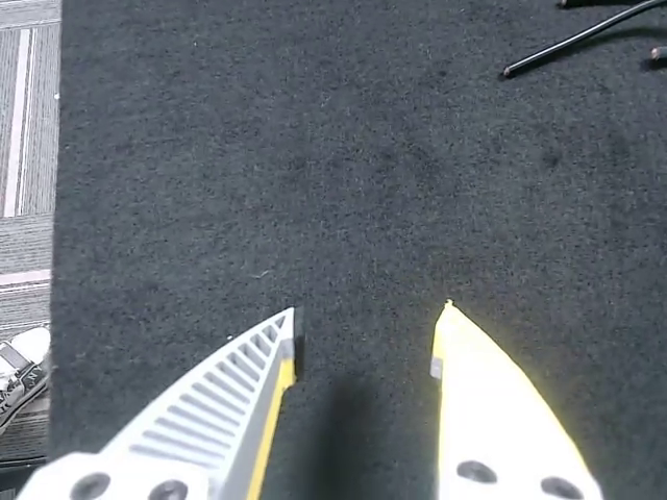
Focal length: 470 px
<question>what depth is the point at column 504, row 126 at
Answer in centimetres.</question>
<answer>About 17.5 centimetres.</answer>
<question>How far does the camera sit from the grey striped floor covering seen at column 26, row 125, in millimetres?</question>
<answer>About 916 millimetres from the camera.</answer>
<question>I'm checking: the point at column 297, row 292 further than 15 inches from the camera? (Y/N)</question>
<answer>N</answer>
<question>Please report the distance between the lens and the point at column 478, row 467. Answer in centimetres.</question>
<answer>Approximately 7.5 centimetres.</answer>
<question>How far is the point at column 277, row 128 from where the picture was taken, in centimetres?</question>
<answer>The point at column 277, row 128 sits about 17.6 centimetres away.</answer>
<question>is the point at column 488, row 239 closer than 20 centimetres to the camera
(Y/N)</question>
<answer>Y</answer>
